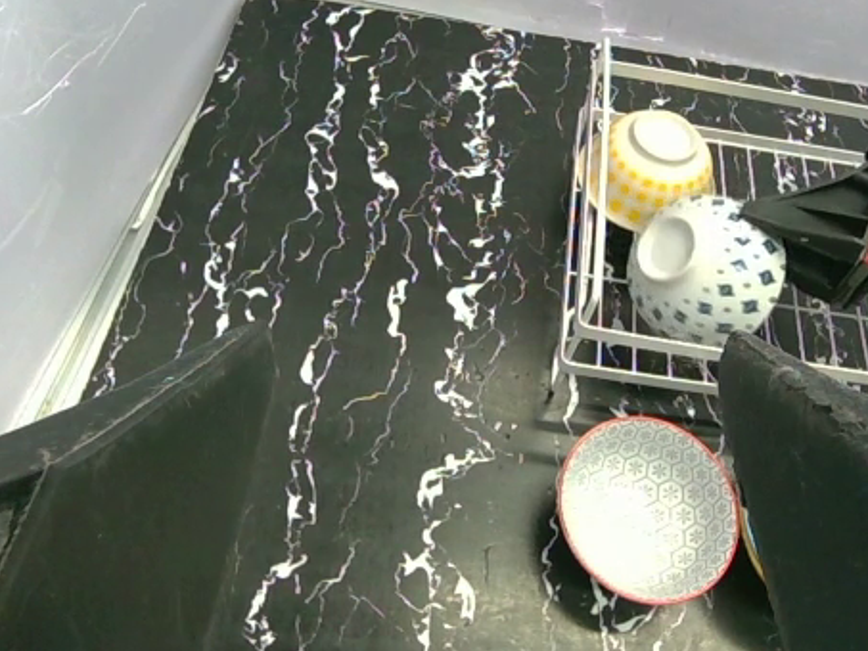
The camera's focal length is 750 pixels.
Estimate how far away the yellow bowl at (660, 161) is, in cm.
61.4
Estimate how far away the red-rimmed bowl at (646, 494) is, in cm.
46.8
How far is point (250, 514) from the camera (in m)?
0.488
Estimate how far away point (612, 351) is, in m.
0.592
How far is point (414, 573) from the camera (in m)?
0.482
